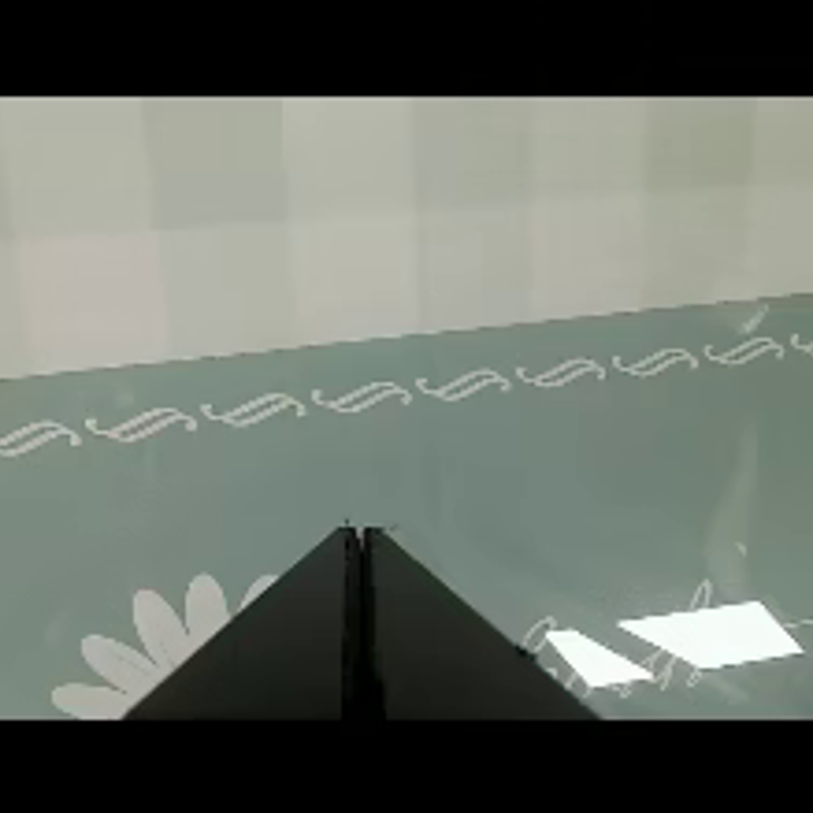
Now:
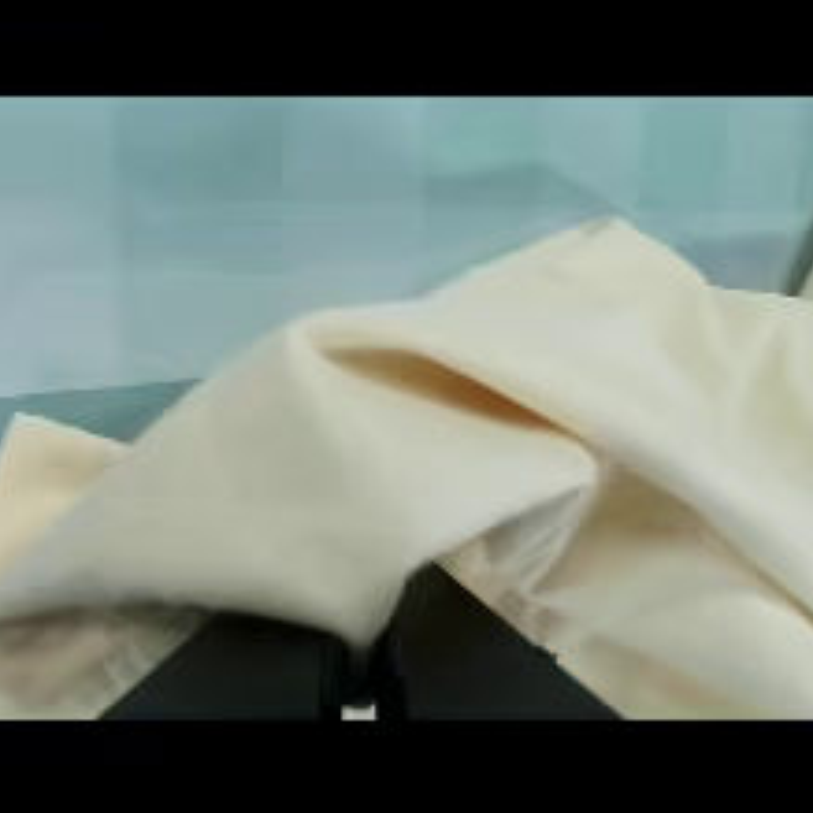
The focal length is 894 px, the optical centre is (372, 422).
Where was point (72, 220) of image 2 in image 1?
[385, 226]
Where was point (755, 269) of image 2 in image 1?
out of view
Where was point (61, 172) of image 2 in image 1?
[378, 194]
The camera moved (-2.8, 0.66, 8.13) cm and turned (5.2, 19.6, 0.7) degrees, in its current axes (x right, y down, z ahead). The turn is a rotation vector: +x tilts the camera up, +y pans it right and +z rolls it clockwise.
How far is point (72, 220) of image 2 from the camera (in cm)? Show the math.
In image 1: (385, 226)
Lens distortion: small
Corrected for the turn = (385, 226) rotated by (-5.2, -19.6, -0.7) degrees = (68, 304)
Parallax in y = 304 - 220 = 84 px
Pixels from centre = 304 - 422 = -118 px
Depth = (focal length · move down - pixels from centre · move ahead) / parallax = (894 · 0.66 - (-118) · 8.13) / 84 = (590.04 - (-959.34)) / 84 = 1549.38 / 84 = 18.4 cm
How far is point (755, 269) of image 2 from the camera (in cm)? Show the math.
In image 1: out of view, so can't triangulate
Depth ≈ 31.0 cm
